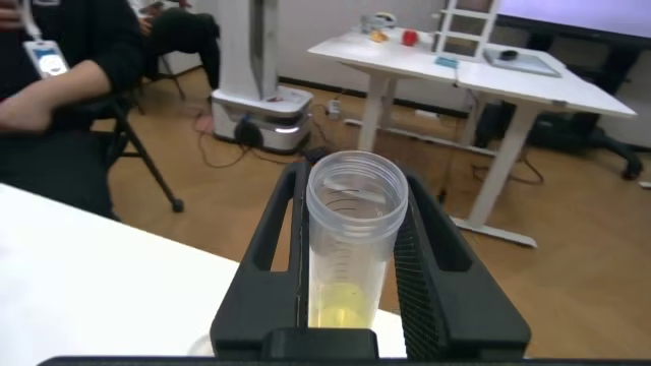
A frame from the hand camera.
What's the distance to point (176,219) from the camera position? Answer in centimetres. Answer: Estimated at 147.8 cm.
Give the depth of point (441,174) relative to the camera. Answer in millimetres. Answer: Maybe 2067 mm.
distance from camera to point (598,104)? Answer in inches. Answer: That's 45.5 in.
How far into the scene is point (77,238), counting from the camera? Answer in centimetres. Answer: It's roughly 39.4 cm from the lens.
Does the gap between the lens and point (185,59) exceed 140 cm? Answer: Yes
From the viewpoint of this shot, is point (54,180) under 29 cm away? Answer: No
